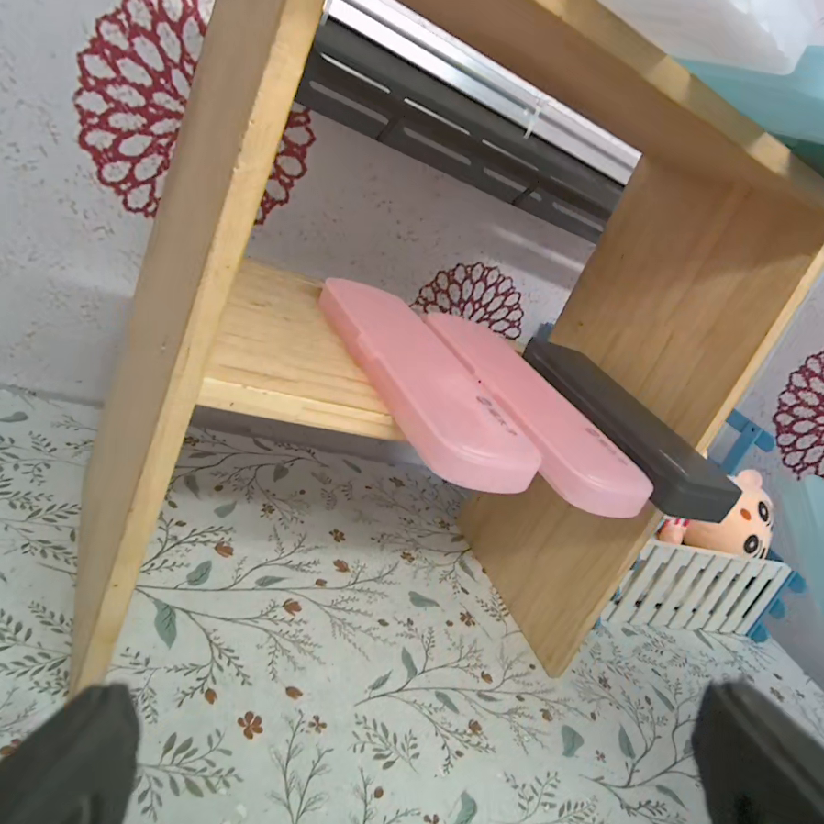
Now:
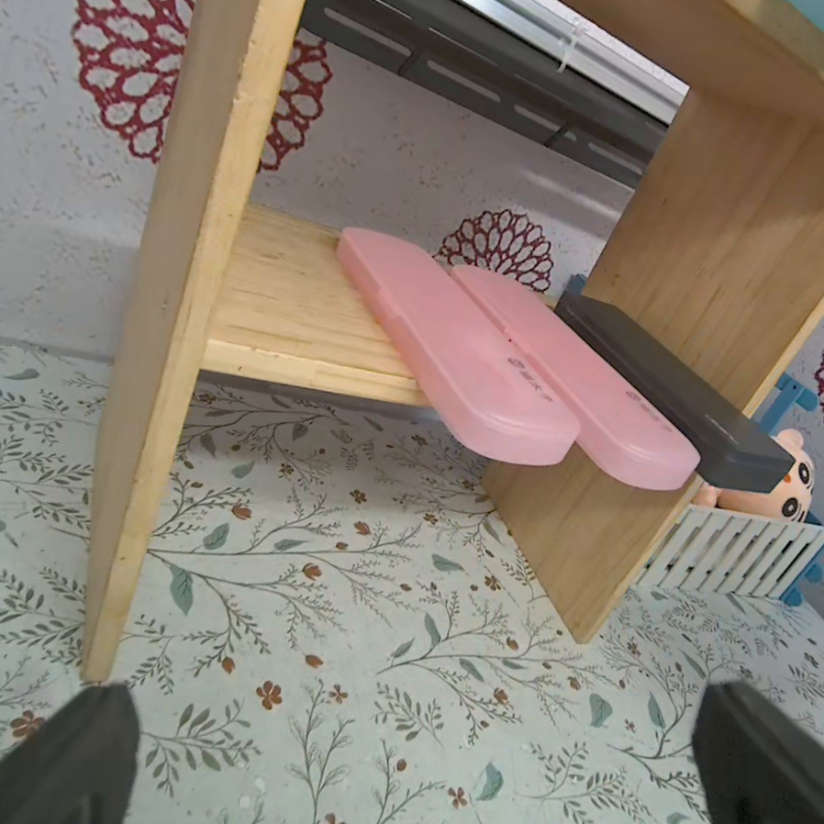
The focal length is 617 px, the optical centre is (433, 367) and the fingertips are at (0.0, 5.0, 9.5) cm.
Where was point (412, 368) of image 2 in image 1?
[389, 405]
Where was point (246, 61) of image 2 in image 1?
[246, 137]
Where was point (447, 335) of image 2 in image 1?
[421, 375]
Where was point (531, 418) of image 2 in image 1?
[497, 450]
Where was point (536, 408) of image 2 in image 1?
[502, 441]
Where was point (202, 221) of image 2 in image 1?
[202, 272]
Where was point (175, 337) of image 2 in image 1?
[174, 375]
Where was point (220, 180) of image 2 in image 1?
[220, 237]
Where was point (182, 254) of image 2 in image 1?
[182, 302]
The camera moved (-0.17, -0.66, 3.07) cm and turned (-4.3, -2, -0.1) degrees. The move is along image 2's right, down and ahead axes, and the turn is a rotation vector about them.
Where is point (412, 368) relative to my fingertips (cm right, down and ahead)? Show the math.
In image 1: (389, 405)
Lens distortion: small
With the camera's turn undone = (389, 405) rotated by (4.3, 2, 0.1) degrees = (411, 359)
Disparity in y = 359 - 368 = -9 px, too small to triangulate
Depth by eye ≈ 32.7 cm
Right of the camera = (x - centre x) * depth / focal length = (412 - 433) * 32.7 / 617 = -1.1 cm
Down from the camera = (y - centre y) * depth / focal length = (368 - 367) * 32.7 / 617 = 0.1 cm
From the fingertips = (right, down, depth) - fingertips = (-1.1, 0.1, 32.7) - (0.0, 5.0, 9.5) = (-1.1, -4.9, 23.2) cm
Is that point where the fingertips would close? no
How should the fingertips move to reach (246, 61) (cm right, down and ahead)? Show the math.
In image 1: (246, 137)
Lens distortion: small, but non-square pixels can throw off triangulation
Depth by eye ≈ 20.9 cm
Right of the camera ≈ -6.3 cm
Down from the camera ≈ -9.7 cm
From the fingertips = (right, down, depth) - fingertips = (-6.3, -9.7, 20.9) - (0.0, 5.0, 9.5) = (-6.3, -14.7, 11.4) cm
Is that point where the fingertips would close? no
